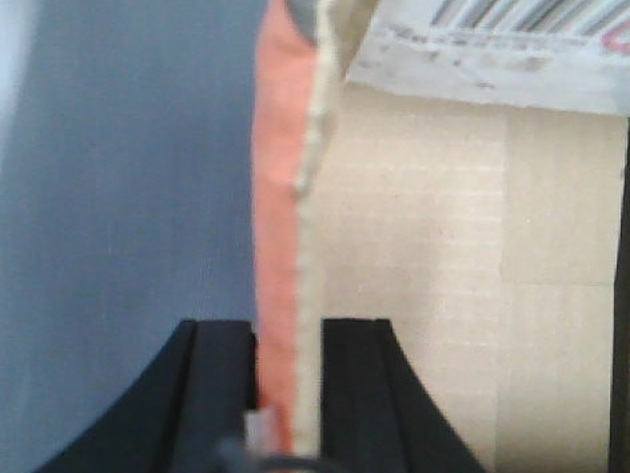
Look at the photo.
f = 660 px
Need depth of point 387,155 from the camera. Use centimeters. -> It's 25 centimeters away.
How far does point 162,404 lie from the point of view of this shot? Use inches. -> It's roughly 3 inches from the lens.
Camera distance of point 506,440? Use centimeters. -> Around 27 centimeters.
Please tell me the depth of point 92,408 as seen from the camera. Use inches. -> Point 92,408 sits about 15 inches away.
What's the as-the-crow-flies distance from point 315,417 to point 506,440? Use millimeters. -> roughly 208 millimeters
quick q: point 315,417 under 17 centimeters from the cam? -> Yes.
